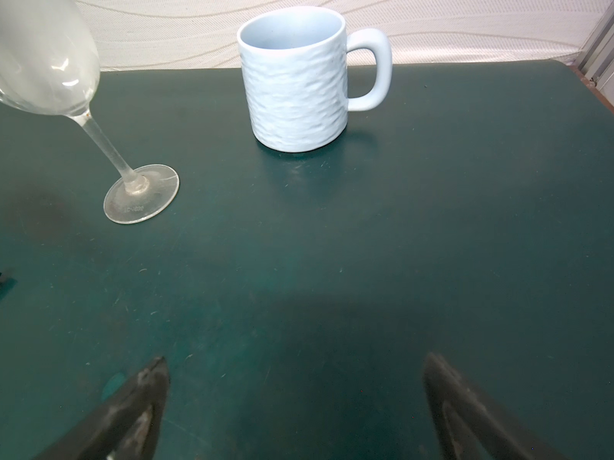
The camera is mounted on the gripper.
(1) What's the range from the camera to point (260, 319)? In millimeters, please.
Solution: Approximately 173 millimeters.
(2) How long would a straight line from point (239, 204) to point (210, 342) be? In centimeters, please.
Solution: Approximately 11.2 centimeters.
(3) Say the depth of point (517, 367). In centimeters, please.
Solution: Approximately 15.4 centimeters.
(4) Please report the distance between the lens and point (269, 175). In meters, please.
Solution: Approximately 0.252 meters.
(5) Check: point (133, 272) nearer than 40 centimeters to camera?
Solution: Yep.
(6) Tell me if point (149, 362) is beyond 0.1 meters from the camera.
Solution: Yep.
